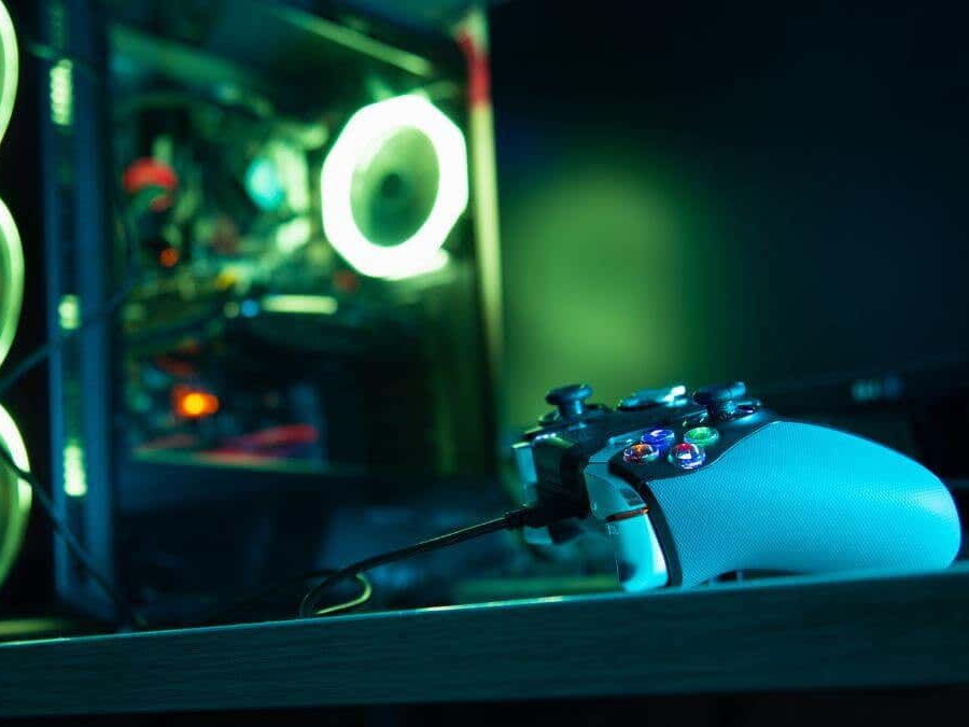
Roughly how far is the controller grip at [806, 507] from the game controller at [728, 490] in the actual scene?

Best guess: 23 mm.

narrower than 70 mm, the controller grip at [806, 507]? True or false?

true

